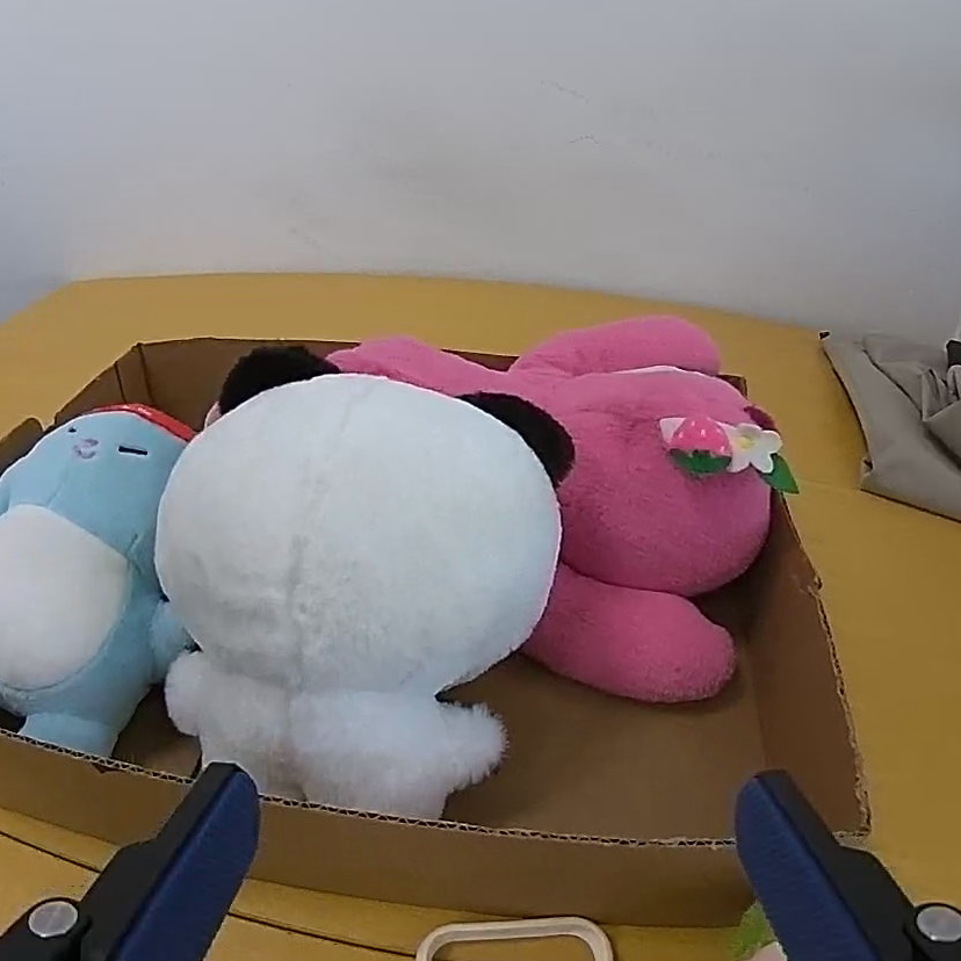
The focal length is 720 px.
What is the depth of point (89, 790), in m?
0.23
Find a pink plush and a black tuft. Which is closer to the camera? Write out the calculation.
Pink plush: at (655, 533), depth: about 33.9 cm
Black tuft: at (533, 423), depth: about 29.5 cm
Depths: 29.5 < 33.9
Closer: black tuft
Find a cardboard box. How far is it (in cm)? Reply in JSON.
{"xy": [604, 816], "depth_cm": 30.2}
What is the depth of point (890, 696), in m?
0.36
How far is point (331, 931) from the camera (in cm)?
25.8
